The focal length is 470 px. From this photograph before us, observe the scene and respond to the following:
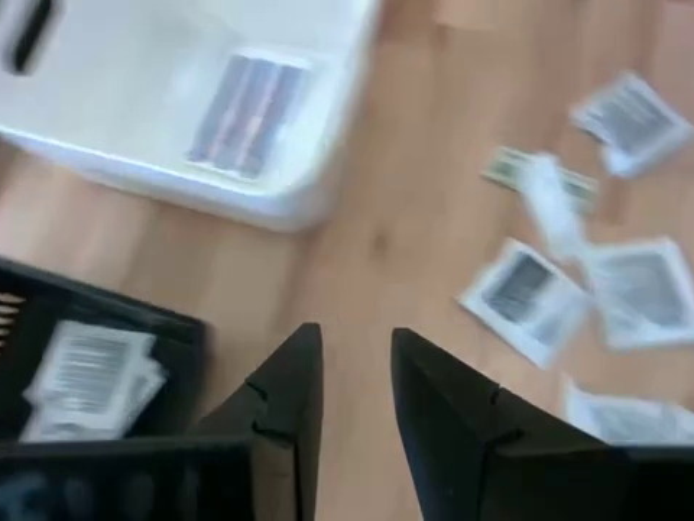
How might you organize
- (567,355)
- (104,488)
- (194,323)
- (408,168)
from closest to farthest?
(104,488) → (194,323) → (567,355) → (408,168)

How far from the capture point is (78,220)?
291mm

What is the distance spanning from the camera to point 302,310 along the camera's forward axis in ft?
0.88

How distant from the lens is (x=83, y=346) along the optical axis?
257mm

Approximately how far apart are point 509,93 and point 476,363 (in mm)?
167

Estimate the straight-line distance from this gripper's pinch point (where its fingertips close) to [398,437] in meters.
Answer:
0.16

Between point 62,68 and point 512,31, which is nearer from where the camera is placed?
point 62,68

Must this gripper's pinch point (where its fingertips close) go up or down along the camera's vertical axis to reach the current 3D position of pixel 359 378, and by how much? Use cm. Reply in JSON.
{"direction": "down", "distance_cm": 4.5}

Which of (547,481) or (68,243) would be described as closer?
(547,481)

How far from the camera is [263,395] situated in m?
0.07

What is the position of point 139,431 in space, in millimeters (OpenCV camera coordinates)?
(-116, 96, 253)

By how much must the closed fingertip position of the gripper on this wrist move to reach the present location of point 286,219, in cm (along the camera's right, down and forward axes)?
(-3.5, -4.2, 13.8)

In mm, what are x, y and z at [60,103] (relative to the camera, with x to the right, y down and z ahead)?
(-179, -98, 280)

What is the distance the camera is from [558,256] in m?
0.27

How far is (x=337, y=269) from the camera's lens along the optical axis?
0.900ft

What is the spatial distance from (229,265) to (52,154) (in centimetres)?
11.2

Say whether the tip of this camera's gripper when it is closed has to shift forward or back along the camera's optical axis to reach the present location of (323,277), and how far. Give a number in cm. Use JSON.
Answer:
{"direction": "forward", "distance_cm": 16.4}

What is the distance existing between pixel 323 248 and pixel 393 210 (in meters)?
0.05

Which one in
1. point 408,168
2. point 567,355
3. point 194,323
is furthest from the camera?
point 408,168

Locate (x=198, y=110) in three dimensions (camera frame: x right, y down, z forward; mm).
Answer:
(-97, -98, 300)

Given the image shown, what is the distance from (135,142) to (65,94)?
4.9 centimetres

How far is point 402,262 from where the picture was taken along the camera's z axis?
0.27 m

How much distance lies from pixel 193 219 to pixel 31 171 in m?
0.12

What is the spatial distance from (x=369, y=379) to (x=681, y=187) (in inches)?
8.16

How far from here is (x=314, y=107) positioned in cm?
29.6

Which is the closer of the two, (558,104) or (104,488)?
(104,488)

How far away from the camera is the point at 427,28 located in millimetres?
311
